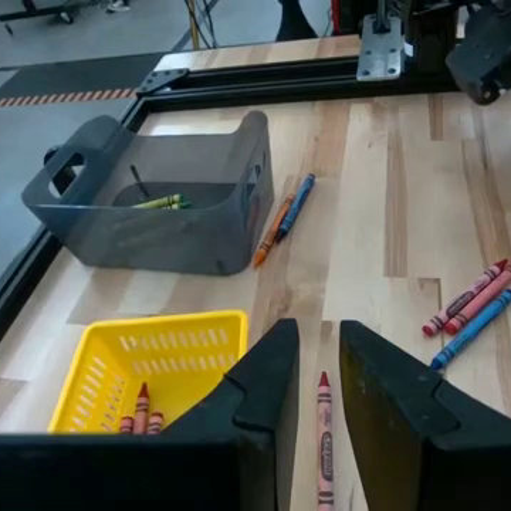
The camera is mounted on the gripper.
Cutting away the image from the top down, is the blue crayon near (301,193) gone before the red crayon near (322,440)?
Yes.
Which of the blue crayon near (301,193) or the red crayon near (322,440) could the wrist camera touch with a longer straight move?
The blue crayon.
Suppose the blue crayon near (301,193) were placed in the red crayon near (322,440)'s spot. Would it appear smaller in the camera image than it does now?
No.
